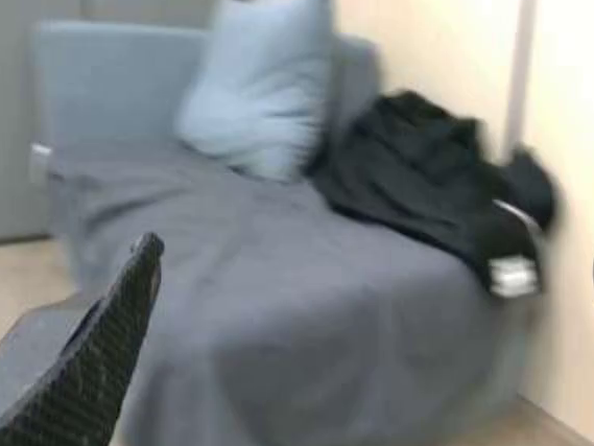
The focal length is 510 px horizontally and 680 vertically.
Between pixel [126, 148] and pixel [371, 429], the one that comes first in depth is pixel [371, 429].
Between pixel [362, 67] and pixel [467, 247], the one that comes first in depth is pixel [467, 247].
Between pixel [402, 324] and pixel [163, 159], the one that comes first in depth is pixel [402, 324].
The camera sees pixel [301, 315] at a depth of 66.2 centimetres.
